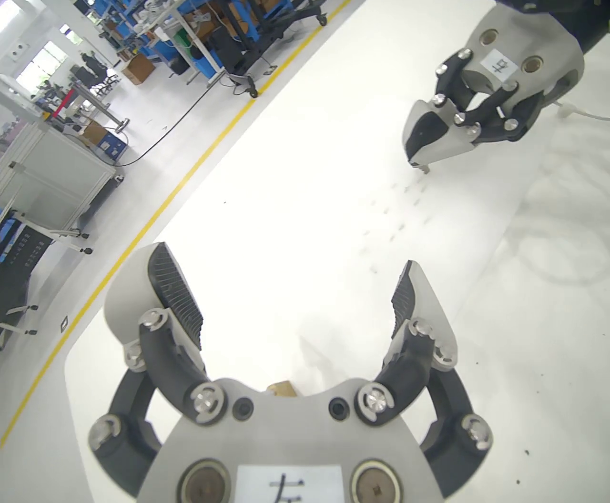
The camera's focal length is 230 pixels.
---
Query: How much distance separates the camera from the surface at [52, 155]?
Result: approx. 2046 mm
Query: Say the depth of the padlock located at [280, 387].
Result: approx. 199 mm
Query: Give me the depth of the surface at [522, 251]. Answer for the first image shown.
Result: approx. 181 mm
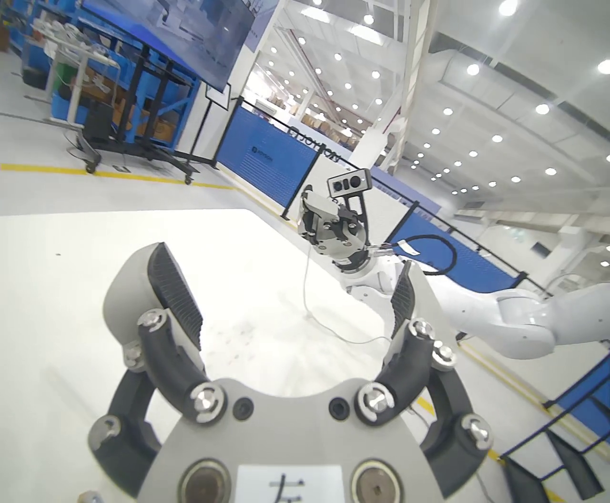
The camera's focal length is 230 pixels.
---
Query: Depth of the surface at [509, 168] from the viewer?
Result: approx. 4446 mm
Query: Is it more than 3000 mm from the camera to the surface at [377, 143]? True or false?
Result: true
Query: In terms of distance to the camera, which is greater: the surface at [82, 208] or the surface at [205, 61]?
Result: the surface at [205, 61]
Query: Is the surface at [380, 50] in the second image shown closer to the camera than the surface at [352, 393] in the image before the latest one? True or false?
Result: false
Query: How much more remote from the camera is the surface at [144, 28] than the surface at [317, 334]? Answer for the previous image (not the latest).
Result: approx. 1911 mm
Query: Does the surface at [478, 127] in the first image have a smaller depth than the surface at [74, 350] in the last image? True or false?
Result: true
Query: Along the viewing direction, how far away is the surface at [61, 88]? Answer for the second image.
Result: approx. 2150 mm
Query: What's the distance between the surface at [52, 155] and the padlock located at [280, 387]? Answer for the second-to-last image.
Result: approx. 3207 mm
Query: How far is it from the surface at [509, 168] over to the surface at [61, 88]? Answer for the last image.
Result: approx. 7304 mm
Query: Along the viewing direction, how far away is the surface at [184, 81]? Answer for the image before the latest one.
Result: approx. 3046 mm
